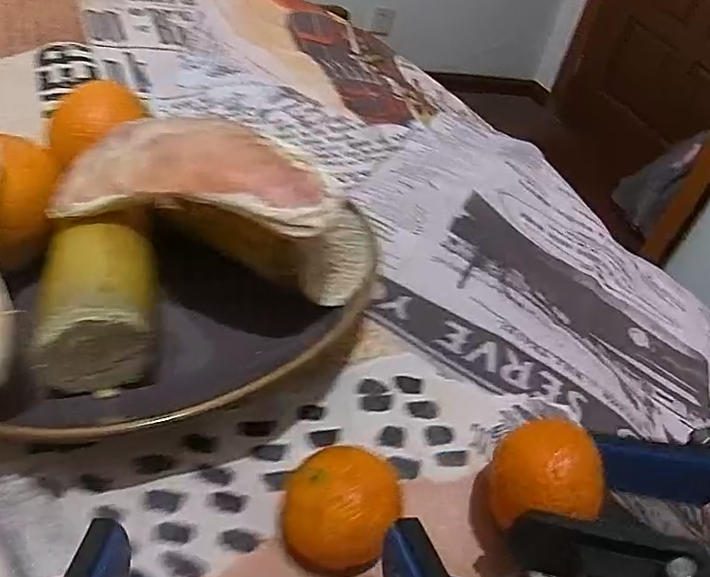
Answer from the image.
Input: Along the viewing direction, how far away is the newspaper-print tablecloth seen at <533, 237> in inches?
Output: Measured from the camera, the newspaper-print tablecloth seen at <533, 237> is 12.4 inches away.
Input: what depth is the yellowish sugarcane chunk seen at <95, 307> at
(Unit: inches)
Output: Along the camera's viewing axis, the yellowish sugarcane chunk seen at <95, 307> is 5.4 inches out.
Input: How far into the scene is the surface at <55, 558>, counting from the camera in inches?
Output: Relative to the camera, the surface at <55, 558> sits at a depth of 4.9 inches.
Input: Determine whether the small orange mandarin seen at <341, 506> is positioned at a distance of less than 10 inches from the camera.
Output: Yes.
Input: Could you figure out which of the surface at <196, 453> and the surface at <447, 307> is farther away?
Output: Between the surface at <196, 453> and the surface at <447, 307>, the one lying at greater depth is the surface at <447, 307>.
